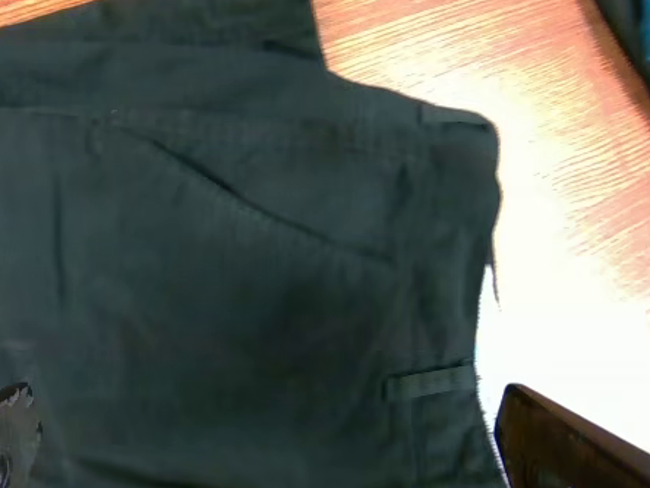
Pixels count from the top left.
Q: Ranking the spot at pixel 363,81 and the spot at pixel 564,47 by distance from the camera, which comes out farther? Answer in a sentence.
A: Of the spot at pixel 363,81 and the spot at pixel 564,47, the one farther from the camera is the spot at pixel 564,47.
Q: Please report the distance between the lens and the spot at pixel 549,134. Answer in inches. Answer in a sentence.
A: The picture puts the spot at pixel 549,134 at a depth of 12.2 in.
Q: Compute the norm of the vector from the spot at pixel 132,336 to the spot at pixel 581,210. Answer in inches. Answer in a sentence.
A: In the real scene, the spot at pixel 132,336 and the spot at pixel 581,210 are separated by 10.9 in, point to point.
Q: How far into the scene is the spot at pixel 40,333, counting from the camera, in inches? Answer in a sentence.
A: The distance between the lens and the spot at pixel 40,333 is 7.7 in.
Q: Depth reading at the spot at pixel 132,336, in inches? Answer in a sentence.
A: The estimated depth of the spot at pixel 132,336 from the camera is 8.3 in.
